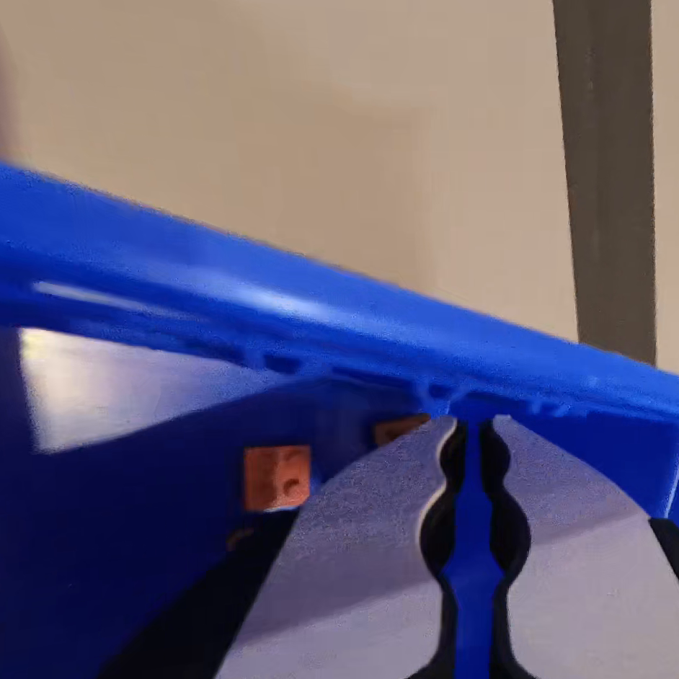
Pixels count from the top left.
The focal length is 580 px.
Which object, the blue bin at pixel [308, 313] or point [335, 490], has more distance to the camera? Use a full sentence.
In terms of distance to the camera, between the blue bin at pixel [308, 313] and point [335, 490] the larger belongs to point [335, 490].
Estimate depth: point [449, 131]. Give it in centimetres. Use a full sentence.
The depth of point [449, 131] is 17.4 centimetres.
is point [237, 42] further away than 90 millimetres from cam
Yes.
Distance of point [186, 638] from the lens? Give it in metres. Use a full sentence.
In camera coordinates, point [186, 638] has a depth of 0.074 metres.
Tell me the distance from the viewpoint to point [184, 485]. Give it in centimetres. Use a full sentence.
The distance from the camera to point [184, 485] is 14.5 centimetres.
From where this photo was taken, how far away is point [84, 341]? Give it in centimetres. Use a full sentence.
The z-distance from the camera to point [84, 341] is 13.5 centimetres.
